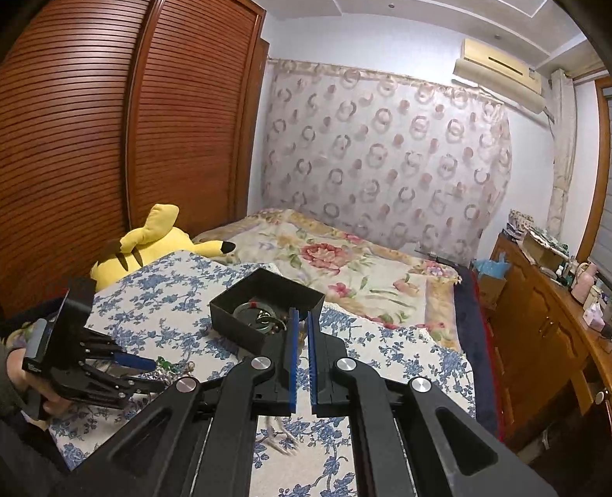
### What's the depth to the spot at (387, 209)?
2034 millimeters.

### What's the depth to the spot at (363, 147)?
1921 millimeters.

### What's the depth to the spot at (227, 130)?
1183 millimeters.

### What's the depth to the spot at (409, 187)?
1887 millimeters.

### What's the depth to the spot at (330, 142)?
2009 millimeters.

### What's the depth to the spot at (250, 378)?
69 millimeters.

